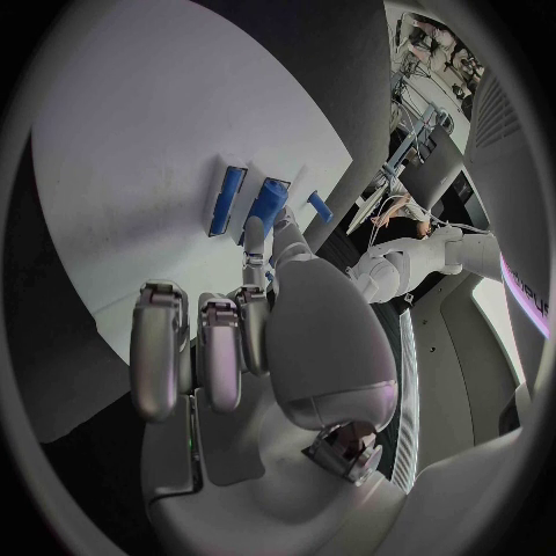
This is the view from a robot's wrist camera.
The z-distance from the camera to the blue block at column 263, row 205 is 5 in.
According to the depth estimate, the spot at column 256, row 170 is 4 in from the camera.
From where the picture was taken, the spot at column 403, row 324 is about 87 in away.
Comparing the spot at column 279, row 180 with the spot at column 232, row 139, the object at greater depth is the spot at column 279, row 180.
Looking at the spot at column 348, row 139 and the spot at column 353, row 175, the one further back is the spot at column 353, row 175.
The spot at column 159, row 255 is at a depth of 4 in.
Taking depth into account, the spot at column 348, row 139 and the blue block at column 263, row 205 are 8 in apart.
